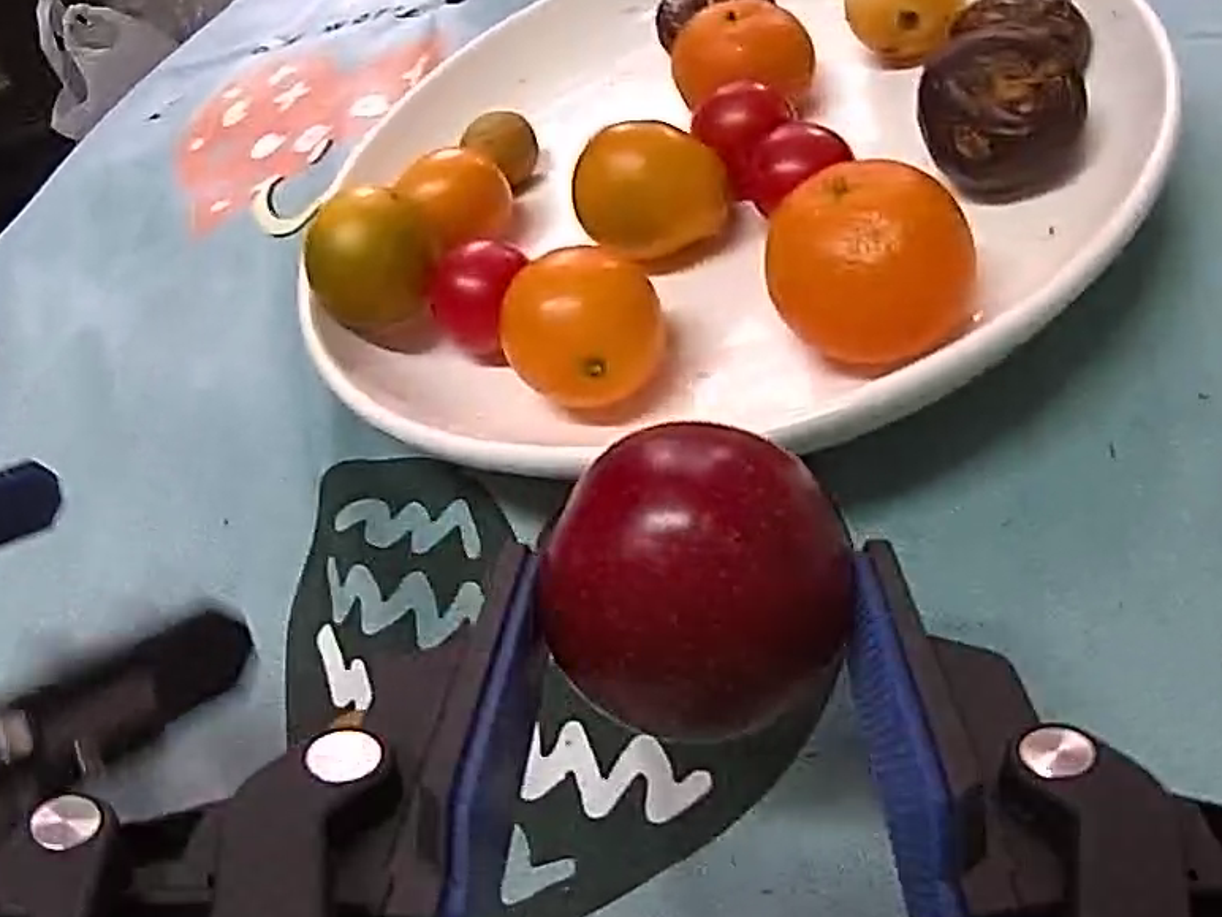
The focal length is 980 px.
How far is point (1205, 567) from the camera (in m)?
0.16
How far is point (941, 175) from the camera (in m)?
0.26
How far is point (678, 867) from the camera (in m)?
0.16
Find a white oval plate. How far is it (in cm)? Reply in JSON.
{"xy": [580, 59], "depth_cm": 36.0}
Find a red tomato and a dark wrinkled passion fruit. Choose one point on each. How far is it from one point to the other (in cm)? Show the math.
Red tomato: at (466, 287), depth ~ 24.6 cm
Dark wrinkled passion fruit: at (1002, 94), depth ~ 23.1 cm
Gap in the image plane ~ 14.4 cm
Depth gap = 24.6 - 23.1 = 1.5 cm
Distance = sqrt(gap in the image plane**2 + depth gap**2) = sqrt(14.4**2 + 1.5**2) = 14.5 cm
